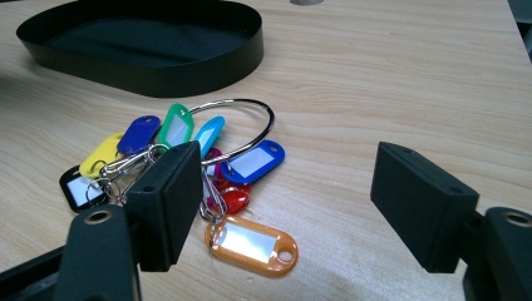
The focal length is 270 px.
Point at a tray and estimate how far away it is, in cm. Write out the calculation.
Position in the image: (159, 48)
Edges: (26, 48), (262, 48)
Span in pixels = 262 - 26 = 236 px
Actual span ~ 24.4 cm
Distance = focal length * actual span / span in pixels = 270 * 24.4 / 236 = 27.9 cm
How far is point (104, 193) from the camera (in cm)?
16.0
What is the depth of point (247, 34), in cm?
31.1
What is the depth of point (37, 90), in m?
0.259
